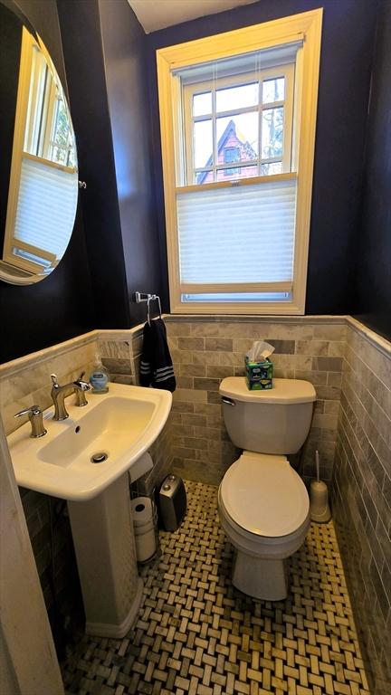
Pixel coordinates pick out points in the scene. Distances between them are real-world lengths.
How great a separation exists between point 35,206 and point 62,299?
363 millimetres

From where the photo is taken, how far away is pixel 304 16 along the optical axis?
3.97ft

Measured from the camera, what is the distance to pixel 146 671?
1024 mm

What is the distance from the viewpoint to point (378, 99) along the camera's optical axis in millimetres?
1132

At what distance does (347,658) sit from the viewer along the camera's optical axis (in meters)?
1.04

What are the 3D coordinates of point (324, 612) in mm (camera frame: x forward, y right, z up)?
(1181, 543, -1115)

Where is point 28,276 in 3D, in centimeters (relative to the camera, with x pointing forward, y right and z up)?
(102, -61, 26)

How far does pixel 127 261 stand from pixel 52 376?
62cm

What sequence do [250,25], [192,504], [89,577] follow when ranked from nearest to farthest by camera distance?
[89,577] < [250,25] < [192,504]

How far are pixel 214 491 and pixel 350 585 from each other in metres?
0.83

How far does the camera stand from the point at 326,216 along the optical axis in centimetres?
137

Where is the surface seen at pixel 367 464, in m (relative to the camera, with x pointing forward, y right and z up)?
(1.08, 0.66, -0.45)

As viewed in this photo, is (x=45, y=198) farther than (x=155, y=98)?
No

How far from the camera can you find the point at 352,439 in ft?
4.19

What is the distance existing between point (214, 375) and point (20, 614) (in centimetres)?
129

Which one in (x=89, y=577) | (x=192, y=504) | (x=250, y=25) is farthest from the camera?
(x=192, y=504)

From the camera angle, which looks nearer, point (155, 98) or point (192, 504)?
point (155, 98)

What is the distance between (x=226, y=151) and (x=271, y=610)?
7.12ft

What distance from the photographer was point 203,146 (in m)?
1.50

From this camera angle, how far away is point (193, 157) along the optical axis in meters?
1.53

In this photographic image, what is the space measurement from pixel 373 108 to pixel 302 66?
1.25 ft

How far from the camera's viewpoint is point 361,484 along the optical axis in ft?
3.68

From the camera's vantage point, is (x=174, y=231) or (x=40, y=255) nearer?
(x=40, y=255)
